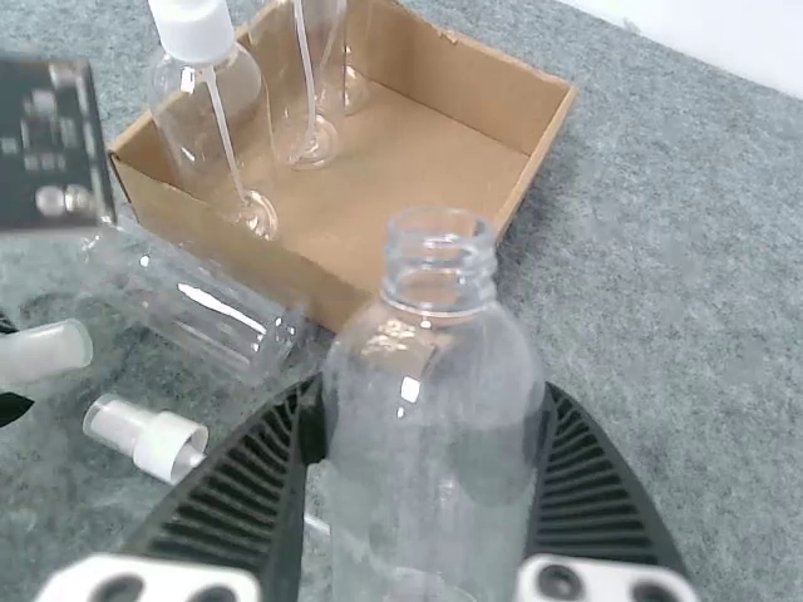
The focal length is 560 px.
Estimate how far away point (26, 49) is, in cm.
32.9
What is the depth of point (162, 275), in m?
0.262
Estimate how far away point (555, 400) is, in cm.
12.8
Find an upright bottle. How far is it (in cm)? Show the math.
Location: (433, 378)
Opposite edges: (324, 405), (540, 405)
Apparent size = 540 - 324 = 216 px
Actual size ~ 4.8 cm
Distance from the camera = focal length * actual size / apparent size = 560 * 4.8 / 216 = 12.4 cm
